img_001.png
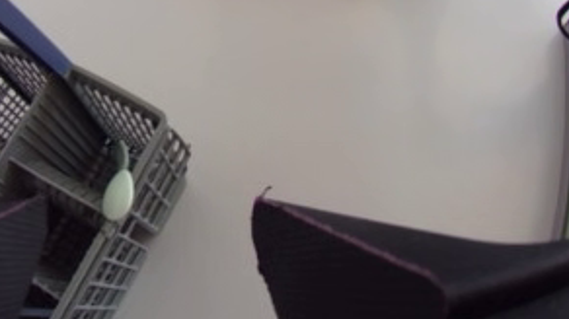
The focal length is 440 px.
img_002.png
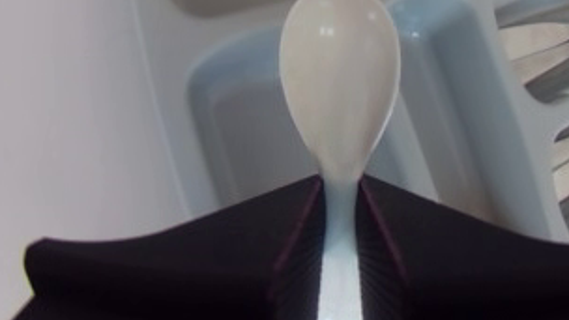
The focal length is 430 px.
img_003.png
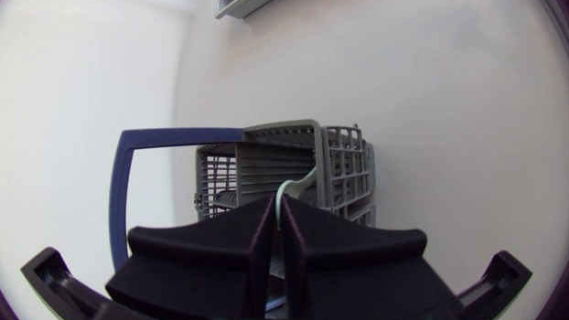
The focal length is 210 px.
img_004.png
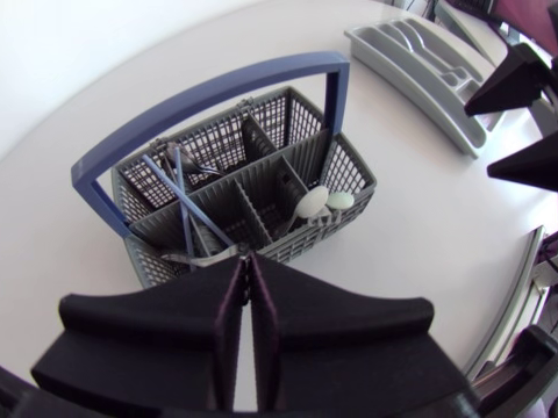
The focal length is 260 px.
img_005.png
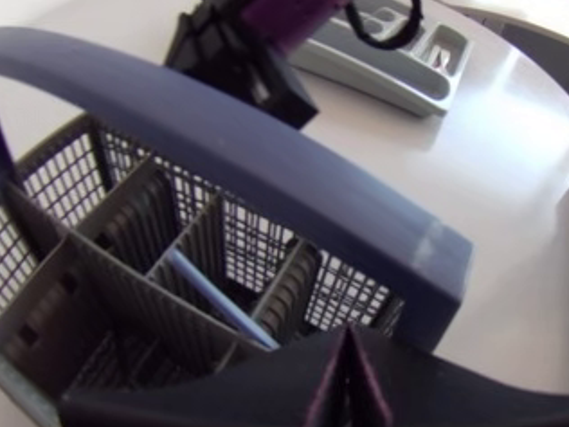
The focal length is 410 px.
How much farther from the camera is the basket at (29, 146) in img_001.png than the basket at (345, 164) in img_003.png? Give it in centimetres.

8.9cm

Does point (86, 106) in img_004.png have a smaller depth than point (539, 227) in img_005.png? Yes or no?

no

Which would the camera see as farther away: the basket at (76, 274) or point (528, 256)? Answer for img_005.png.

point (528, 256)

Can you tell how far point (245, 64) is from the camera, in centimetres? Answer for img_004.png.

about 46.3cm

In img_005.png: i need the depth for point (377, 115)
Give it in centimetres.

about 45.4cm

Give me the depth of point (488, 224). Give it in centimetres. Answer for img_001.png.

about 33.5cm

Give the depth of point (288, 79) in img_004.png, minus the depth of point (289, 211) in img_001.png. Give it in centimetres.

6.0cm

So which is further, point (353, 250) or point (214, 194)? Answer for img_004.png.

point (353, 250)

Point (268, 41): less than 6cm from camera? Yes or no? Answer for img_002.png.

no

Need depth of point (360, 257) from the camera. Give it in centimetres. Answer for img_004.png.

about 31.9cm

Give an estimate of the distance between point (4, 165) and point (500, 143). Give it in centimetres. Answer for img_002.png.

about 19.2cm

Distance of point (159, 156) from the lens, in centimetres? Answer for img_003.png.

about 55.3cm

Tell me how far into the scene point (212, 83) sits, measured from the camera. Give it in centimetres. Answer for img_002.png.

about 14.6cm

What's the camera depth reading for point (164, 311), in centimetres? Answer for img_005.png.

about 19.4cm

